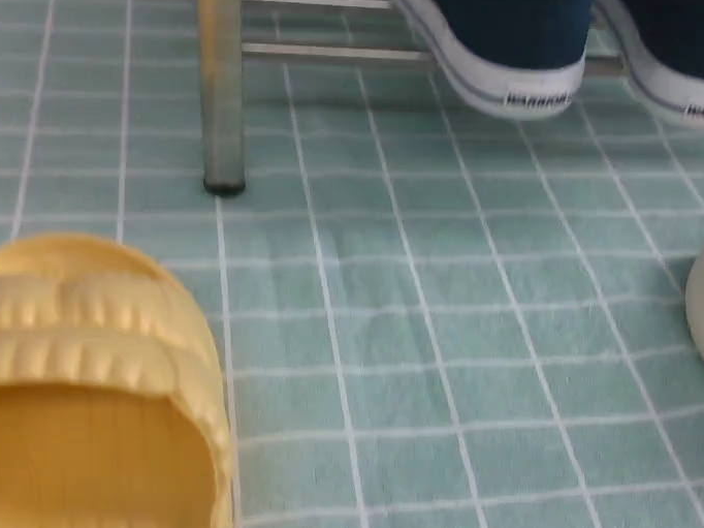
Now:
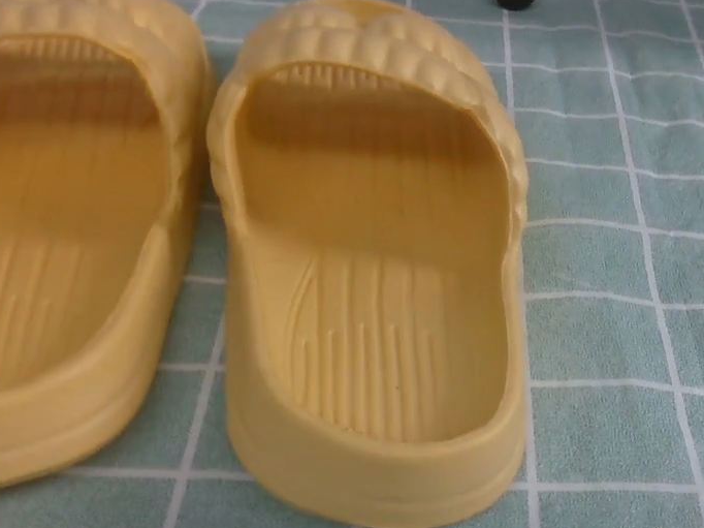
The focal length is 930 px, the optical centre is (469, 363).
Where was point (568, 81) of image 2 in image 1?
[280, 276]
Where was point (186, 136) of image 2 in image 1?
out of view
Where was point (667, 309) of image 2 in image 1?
[370, 515]
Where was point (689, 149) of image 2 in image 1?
[390, 339]
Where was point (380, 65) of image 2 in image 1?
[74, 374]
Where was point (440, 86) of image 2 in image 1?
[134, 380]
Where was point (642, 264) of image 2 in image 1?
[348, 470]
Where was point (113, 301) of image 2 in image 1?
out of view
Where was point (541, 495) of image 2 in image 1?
out of view
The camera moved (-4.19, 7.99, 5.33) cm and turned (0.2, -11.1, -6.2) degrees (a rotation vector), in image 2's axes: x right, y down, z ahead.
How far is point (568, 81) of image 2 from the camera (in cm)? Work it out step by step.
In image 1: (280, 276)
Lens distortion: small
Corrected for the turn = (280, 276) rotated by (-0.2, 11.1, 6.2) degrees = (472, 271)
Parallax in y = 271 - 81 = 190 px
Pixels from centre = 271 - 363 = -92 px
Depth = (focal length * move down - pixels from centre * move ahead) / parallax = (930 * 7.99 - (-92) * 5.33) / 190 = (7430.7 - (-490.36)) / 190 = 7921.06 / 190 = 41.7 cm
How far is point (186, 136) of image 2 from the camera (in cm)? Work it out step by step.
In image 1: out of view, so can't triangulate
Estimated depth ~ 29.8 cm
